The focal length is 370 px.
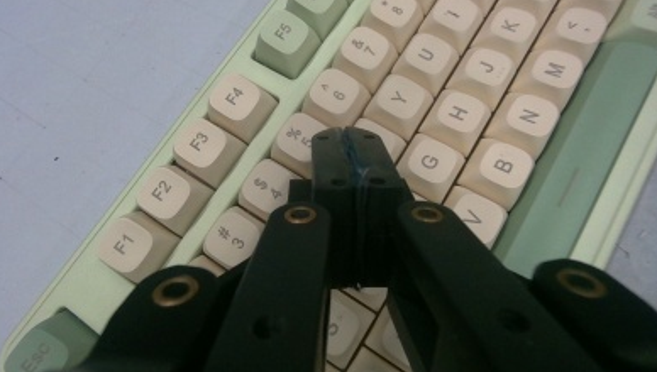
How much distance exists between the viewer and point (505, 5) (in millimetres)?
127

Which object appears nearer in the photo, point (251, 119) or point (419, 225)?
point (419, 225)

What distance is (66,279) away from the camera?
116 mm

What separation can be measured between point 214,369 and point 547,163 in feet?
0.357

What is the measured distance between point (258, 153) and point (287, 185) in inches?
0.68

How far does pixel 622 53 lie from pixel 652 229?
60 millimetres

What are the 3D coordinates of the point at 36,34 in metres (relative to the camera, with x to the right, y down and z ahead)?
(-0.158, -0.082, 0.193)

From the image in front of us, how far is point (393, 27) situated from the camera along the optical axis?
12.4cm

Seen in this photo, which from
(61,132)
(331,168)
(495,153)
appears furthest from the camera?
(61,132)

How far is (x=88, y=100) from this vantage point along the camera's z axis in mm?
175

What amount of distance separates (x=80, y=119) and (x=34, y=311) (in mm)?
97

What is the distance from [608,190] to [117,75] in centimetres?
20.8

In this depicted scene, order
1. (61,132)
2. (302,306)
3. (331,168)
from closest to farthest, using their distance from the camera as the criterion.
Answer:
(302,306) < (331,168) < (61,132)

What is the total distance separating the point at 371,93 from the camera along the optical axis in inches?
4.87

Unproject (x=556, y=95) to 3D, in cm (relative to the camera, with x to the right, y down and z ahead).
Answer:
(7.2, -2.9, 11.5)

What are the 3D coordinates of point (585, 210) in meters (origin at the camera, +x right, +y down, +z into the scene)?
(0.074, 0.007, 0.106)

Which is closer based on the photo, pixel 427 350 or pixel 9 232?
pixel 427 350

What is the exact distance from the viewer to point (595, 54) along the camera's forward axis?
0.124 m

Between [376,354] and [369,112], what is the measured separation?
0.237 feet

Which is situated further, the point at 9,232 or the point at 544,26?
the point at 9,232

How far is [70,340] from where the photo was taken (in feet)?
0.340

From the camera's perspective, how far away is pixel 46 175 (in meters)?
0.165

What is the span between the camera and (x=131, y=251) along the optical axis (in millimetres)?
108
